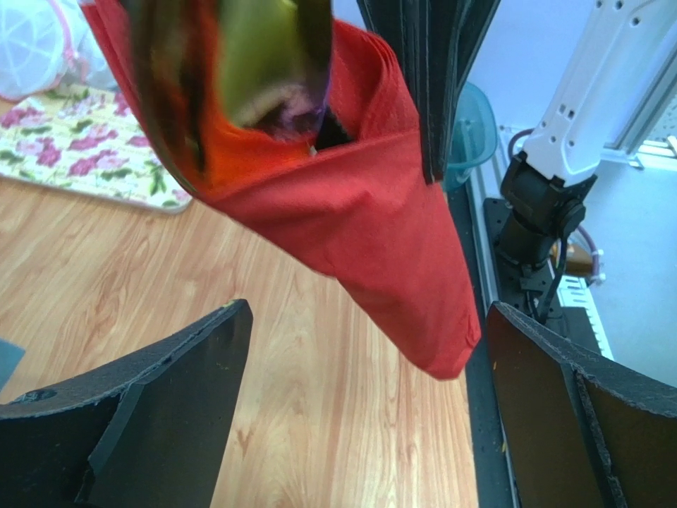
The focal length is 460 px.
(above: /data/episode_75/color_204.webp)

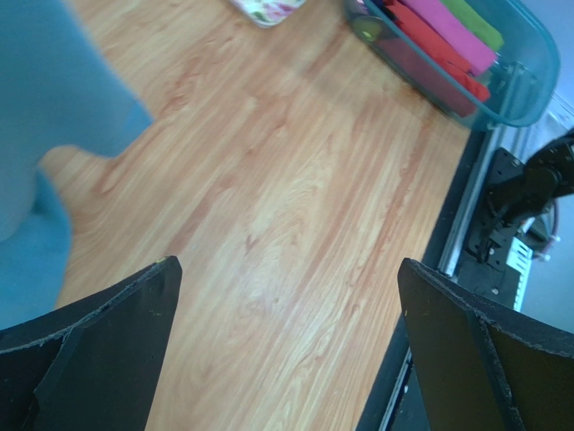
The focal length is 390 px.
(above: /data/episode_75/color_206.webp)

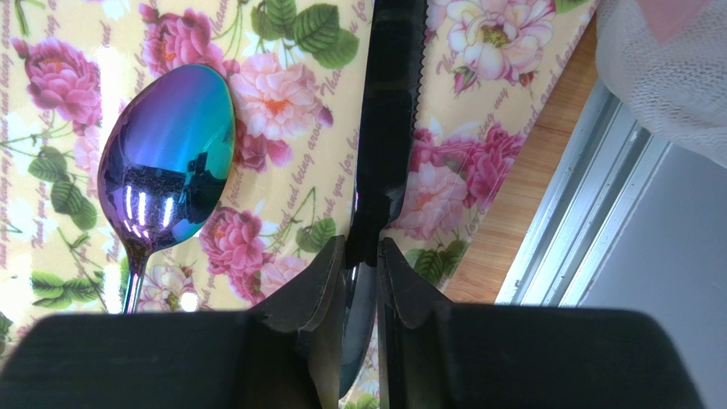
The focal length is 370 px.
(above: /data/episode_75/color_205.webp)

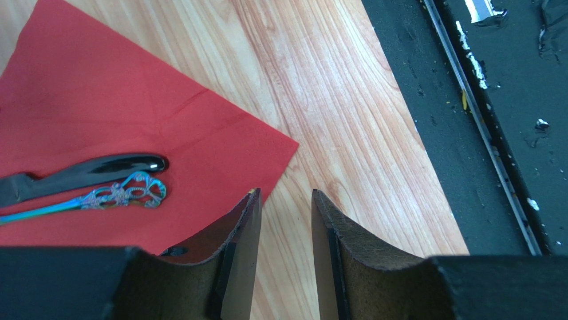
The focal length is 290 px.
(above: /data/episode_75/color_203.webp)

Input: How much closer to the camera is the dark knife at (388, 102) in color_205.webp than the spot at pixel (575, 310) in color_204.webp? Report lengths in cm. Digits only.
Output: 38.8
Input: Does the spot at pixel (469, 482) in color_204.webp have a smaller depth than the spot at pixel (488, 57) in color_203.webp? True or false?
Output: false
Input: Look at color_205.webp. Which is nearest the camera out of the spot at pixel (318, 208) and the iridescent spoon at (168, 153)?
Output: iridescent spoon at (168, 153)
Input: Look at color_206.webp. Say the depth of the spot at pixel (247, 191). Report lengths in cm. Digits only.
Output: 44.8
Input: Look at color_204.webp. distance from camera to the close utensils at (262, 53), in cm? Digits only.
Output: 7.9
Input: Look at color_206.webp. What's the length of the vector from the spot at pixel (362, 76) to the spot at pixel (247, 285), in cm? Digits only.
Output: 34.8
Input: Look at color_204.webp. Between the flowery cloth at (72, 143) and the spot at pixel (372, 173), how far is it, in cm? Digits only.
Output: 65.7
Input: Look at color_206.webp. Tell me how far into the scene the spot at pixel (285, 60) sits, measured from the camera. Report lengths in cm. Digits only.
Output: 52.2
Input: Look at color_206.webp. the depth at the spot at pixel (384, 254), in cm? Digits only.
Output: 48.9
